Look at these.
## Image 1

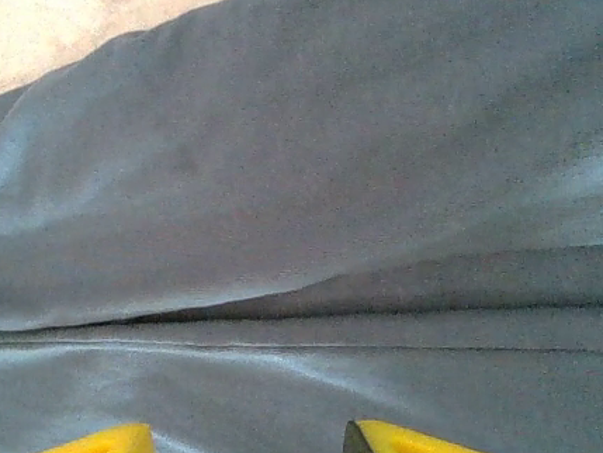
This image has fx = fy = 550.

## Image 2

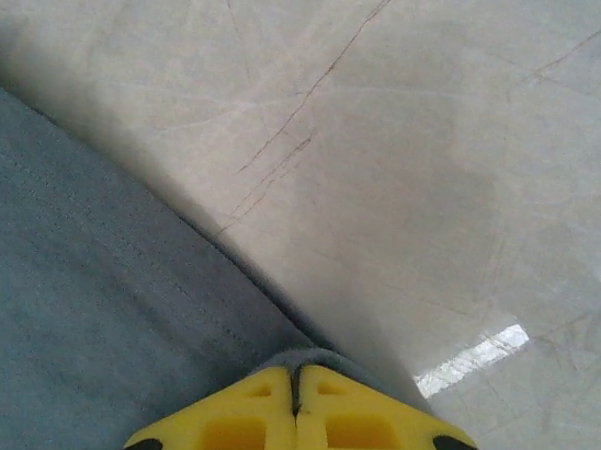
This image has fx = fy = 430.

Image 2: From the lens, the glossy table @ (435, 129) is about 9.8 centimeters away.
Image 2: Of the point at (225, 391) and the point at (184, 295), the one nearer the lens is the point at (225, 391).
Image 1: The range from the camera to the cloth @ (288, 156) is 18.3 centimeters.
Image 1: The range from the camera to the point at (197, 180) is 19.7 centimeters.
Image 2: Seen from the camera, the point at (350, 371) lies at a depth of 10.3 centimeters.
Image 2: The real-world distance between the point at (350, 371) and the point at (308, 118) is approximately 6.1 centimeters.
